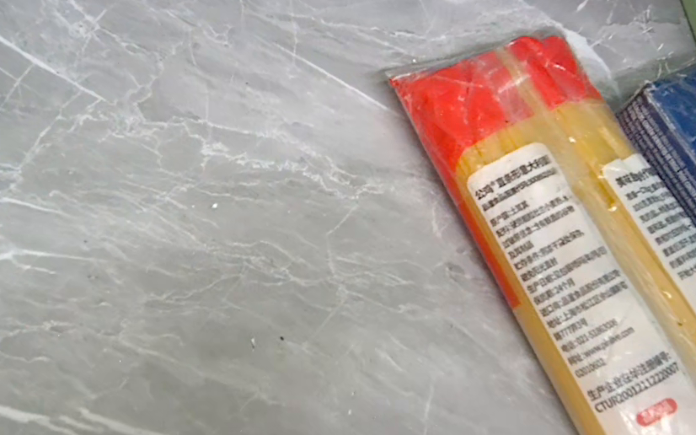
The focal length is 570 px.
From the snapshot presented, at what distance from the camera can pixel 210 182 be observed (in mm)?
224

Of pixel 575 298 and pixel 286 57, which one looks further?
pixel 286 57

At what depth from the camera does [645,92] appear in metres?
0.239

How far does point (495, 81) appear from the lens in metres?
0.232

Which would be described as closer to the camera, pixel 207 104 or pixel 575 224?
pixel 575 224

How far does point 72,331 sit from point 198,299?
43mm

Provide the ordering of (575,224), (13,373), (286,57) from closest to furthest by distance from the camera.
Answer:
(13,373)
(575,224)
(286,57)

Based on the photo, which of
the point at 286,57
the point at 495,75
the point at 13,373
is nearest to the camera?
the point at 13,373

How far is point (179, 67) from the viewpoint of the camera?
0.799 feet

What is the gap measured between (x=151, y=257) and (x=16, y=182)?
5.8 cm

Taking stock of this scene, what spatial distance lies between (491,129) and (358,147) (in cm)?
5.5

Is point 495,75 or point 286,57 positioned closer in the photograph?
point 495,75

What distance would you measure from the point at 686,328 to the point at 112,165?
0.714 feet

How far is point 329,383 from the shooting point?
0.658 ft

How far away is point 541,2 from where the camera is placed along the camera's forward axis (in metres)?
0.298

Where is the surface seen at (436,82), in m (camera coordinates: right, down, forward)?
(0.036, -0.052, 0.233)

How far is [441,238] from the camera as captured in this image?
232 mm

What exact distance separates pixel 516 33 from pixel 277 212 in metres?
0.154

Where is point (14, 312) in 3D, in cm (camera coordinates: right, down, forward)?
(-11.4, 3.0, 19.2)

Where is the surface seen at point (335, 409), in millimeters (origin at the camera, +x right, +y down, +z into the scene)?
(-5, 62, 197)

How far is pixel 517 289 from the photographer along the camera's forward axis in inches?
8.29

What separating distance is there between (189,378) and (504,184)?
0.132 metres

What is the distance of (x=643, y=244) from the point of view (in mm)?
212
